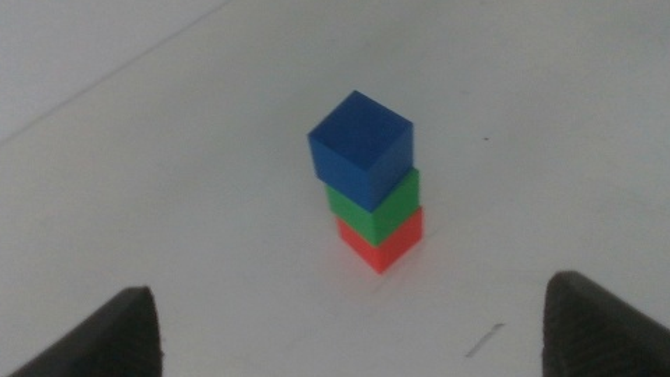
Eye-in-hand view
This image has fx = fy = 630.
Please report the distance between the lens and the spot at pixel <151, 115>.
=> 659 millimeters
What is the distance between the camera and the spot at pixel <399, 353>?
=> 482 millimeters
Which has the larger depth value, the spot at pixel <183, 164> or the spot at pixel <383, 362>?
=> The spot at pixel <183, 164>
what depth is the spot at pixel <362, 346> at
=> 488 millimeters
